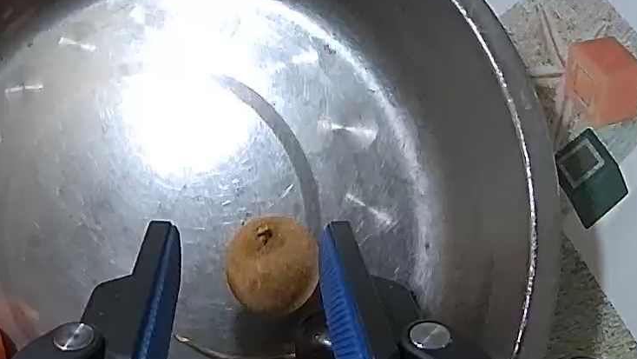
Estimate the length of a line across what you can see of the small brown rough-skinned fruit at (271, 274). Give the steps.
Physical size ≈ 2.6 cm
Opposite edges: (271, 216), (271, 314)
Size in pixels = 314 − 216 = 98 px
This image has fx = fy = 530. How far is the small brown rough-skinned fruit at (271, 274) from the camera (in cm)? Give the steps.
Distance = focal length × physical size ÷ size in pixels = 530 × 2.6 ÷ 98 = 14.1 cm
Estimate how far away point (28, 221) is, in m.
0.17
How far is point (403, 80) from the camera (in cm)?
15.2
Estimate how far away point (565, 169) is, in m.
0.14
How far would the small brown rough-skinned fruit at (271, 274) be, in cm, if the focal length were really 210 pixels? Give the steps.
Distance = focal length × physical size ÷ size in pixels = 210 × 2.6 ÷ 98 = 5.6 cm
